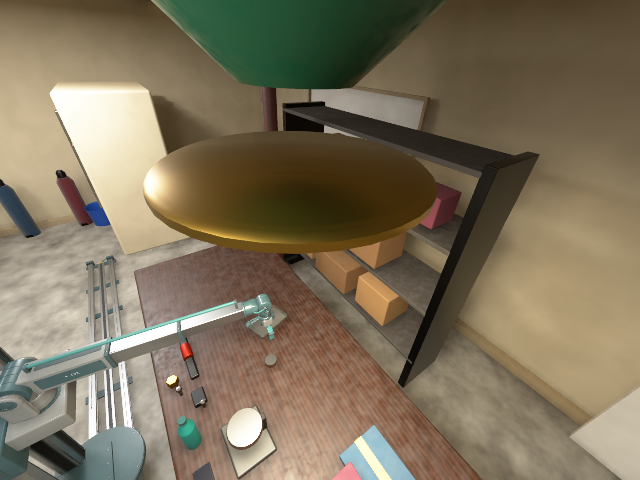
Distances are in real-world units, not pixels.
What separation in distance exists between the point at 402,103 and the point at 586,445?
116.31 inches

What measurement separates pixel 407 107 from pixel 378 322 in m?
1.91

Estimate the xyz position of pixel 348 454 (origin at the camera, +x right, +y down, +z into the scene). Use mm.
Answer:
(123, 923, 1148)

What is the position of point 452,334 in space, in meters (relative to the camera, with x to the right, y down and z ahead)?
(1.312, 0.936, 2.641)

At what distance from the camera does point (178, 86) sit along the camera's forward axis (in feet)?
13.17

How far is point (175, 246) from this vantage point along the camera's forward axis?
3.62 m

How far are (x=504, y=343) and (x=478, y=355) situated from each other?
0.25 meters

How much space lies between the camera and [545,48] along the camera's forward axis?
160.2cm

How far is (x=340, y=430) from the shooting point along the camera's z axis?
1244 millimetres

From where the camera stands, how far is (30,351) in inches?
90.97

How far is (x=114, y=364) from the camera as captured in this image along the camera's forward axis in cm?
111.0

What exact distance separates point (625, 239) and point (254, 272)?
2.39 metres

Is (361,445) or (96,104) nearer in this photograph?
(361,445)

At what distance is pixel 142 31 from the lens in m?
3.51

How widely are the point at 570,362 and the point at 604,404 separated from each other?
31.1 cm

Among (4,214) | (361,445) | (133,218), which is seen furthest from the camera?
(4,214)

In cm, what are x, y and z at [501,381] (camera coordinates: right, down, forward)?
(154.4, 120.4, 226.9)

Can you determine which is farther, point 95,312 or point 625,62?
point 95,312

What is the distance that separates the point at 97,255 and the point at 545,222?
468.1cm

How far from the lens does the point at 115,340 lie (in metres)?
1.10

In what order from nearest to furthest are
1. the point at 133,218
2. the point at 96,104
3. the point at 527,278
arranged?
the point at 527,278 → the point at 96,104 → the point at 133,218

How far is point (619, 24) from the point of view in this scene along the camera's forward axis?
135.7 centimetres

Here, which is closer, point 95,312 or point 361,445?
point 361,445
